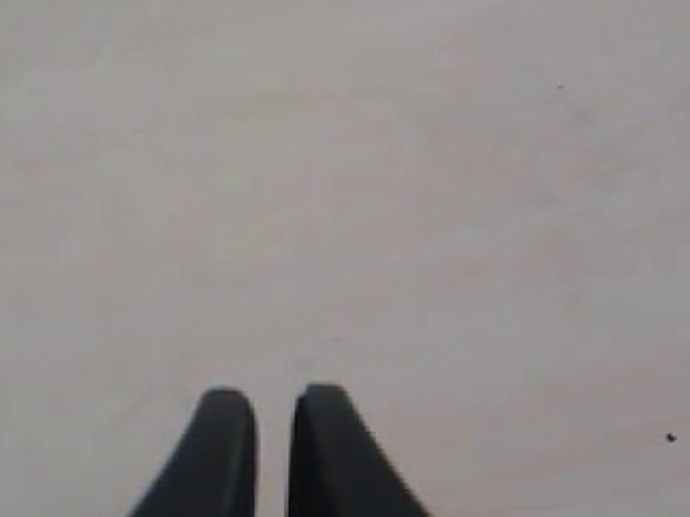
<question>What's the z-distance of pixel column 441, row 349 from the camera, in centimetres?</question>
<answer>Approx. 34.9 centimetres</answer>
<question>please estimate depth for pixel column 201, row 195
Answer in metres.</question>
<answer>Approx. 0.427 metres</answer>
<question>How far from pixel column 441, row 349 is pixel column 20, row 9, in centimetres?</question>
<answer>Approx. 35.3 centimetres</answer>
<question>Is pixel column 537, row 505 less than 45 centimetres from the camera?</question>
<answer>Yep</answer>
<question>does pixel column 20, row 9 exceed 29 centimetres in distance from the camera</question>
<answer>Yep</answer>
